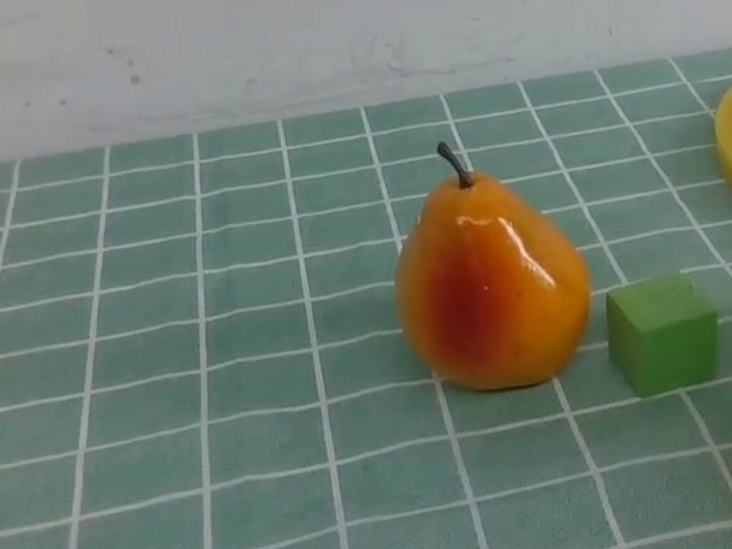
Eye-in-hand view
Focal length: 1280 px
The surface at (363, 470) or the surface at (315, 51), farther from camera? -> surface at (315, 51)
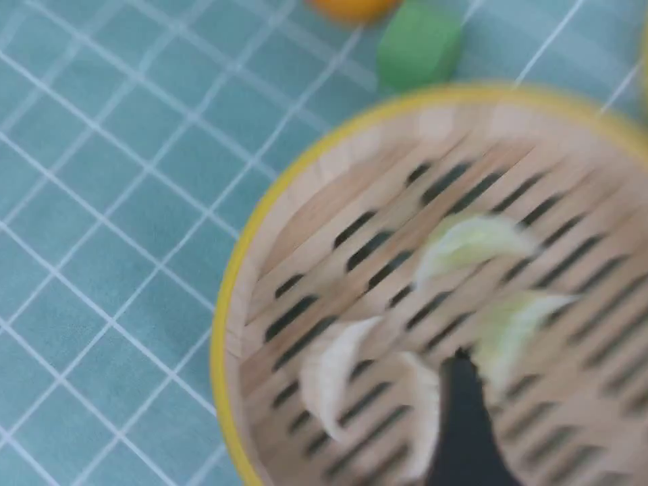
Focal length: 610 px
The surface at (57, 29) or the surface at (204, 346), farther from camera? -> surface at (57, 29)
